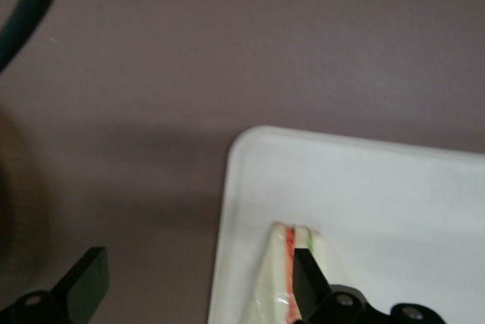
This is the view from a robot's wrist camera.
Query: What horizontal-and-vertical displacement aligns the gripper with the sandwich at 277,292 (cm)?
Result: Right by 6.3 cm / down by 11.1 cm
Query: Along the gripper's forward direction, how far do the fingertips have left to the sandwich at 277,292 (cm)?
Result: Around 13.0 cm
